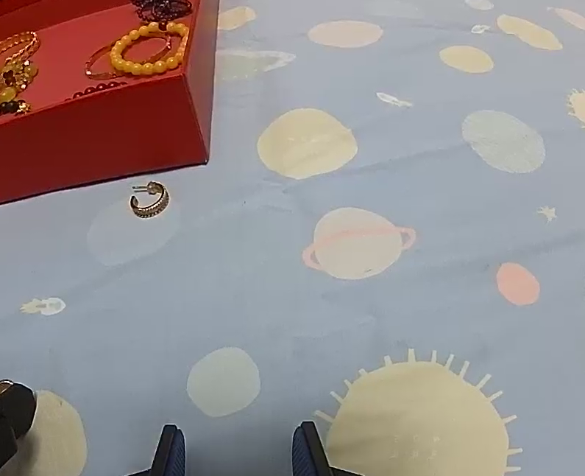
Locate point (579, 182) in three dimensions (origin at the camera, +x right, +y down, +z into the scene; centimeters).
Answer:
(14.4, -3.5, 19.7)

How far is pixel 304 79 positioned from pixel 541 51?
184 mm

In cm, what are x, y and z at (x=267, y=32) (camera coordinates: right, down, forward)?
(-1.3, -14.0, 28.7)

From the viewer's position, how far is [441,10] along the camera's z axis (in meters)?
0.31

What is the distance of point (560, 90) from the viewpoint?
24.7 cm

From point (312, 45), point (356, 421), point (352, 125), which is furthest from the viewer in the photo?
point (312, 45)

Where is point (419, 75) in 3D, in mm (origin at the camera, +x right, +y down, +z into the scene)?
(75, -97, 249)

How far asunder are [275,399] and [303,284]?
0.04 metres

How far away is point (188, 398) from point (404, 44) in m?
0.25

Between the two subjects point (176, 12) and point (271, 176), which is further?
point (176, 12)

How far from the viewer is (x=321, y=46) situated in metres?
0.27

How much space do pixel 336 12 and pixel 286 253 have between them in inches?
8.49

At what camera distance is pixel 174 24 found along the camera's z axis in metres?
0.29

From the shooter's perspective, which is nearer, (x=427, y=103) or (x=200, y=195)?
(x=200, y=195)

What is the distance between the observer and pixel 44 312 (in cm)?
16.6

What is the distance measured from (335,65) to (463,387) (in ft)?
0.63

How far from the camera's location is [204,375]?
0.482ft

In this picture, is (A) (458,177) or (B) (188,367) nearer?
(B) (188,367)

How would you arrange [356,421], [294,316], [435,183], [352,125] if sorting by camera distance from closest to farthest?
[356,421], [294,316], [435,183], [352,125]

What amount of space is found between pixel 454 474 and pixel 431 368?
0.121 feet

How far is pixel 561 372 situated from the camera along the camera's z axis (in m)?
0.14

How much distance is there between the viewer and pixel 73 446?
13.2 centimetres

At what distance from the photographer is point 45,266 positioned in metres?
0.18
